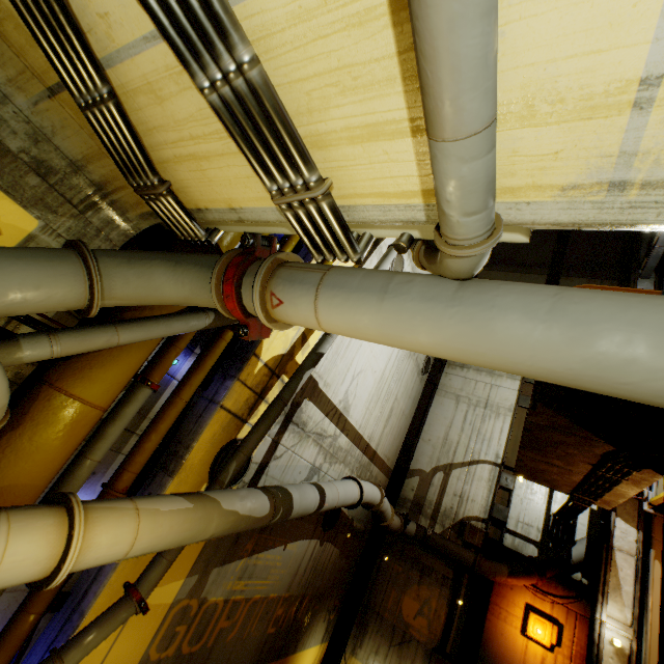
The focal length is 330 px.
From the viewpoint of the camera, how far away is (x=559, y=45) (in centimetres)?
109

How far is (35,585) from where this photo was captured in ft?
7.88

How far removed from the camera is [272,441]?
20.1ft

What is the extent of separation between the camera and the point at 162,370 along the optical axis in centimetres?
411

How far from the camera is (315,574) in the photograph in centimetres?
869

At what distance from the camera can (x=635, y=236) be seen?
11781 mm

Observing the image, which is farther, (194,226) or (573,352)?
(194,226)

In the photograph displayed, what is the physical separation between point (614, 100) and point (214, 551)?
22.2 ft

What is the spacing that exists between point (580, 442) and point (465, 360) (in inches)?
208

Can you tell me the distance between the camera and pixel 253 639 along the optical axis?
6.84 m

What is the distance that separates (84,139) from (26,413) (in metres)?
2.43

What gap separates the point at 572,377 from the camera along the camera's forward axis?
5.18 feet

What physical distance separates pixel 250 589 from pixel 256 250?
22.4ft

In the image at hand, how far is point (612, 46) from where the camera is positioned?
3.42ft

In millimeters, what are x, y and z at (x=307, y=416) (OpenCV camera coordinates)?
(-512, 1776, 6973)

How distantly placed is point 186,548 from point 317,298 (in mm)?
4786

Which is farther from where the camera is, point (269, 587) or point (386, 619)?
point (386, 619)

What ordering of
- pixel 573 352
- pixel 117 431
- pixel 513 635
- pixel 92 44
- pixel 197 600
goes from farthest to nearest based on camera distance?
pixel 513 635
pixel 197 600
pixel 117 431
pixel 92 44
pixel 573 352

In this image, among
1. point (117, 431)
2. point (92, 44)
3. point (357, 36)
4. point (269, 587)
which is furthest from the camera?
point (269, 587)

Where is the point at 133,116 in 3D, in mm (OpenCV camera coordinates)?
(-1376, -1491, 2299)

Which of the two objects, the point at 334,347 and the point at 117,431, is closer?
the point at 117,431

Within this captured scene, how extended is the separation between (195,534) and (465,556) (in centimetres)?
955

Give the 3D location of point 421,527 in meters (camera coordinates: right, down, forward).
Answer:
(2.89, 6.30, 10.69)
